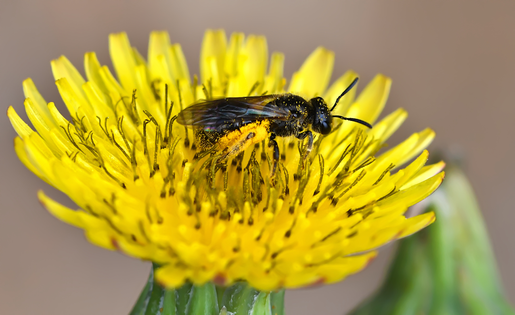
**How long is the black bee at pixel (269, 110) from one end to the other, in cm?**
Roughly 1.0 cm at its longest.

